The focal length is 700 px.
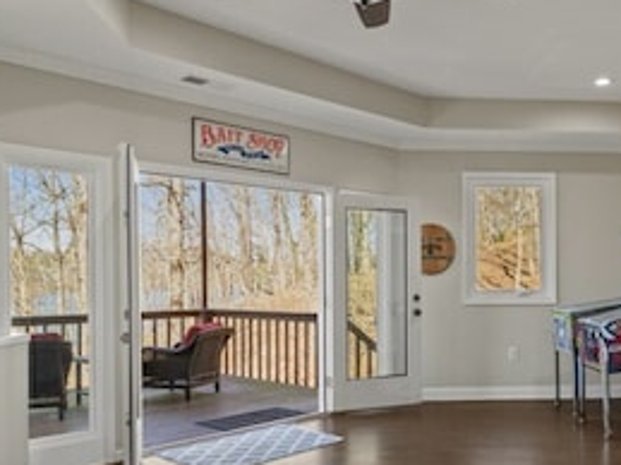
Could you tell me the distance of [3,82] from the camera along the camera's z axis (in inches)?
183

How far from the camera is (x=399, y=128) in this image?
21.4 feet

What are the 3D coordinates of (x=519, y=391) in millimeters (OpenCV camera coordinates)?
(2152, 1641, 6806)

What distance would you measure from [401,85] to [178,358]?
354 cm

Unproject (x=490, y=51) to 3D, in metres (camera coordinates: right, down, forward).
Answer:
(1.36, -1.34, 5.17)

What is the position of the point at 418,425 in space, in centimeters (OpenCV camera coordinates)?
(93, 165, 576)

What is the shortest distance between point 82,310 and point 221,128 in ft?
5.70

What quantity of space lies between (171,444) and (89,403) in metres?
0.77

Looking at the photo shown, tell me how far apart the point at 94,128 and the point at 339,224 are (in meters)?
2.31

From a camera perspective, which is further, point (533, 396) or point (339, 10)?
point (533, 396)

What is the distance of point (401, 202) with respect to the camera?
6796 millimetres

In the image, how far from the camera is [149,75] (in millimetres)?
5114

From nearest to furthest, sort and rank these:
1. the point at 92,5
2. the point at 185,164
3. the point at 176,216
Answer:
the point at 92,5 → the point at 185,164 → the point at 176,216

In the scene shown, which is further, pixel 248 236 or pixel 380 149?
pixel 248 236

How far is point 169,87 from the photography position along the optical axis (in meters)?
5.35

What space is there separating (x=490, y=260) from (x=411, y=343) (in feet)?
4.00

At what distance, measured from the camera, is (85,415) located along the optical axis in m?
5.04

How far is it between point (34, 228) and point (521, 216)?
4.49m

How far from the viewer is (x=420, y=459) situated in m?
4.67

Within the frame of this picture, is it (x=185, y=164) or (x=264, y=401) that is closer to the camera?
(x=185, y=164)

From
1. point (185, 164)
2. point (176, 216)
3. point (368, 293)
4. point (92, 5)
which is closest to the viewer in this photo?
point (92, 5)

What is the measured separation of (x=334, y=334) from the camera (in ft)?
21.1

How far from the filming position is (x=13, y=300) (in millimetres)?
4684
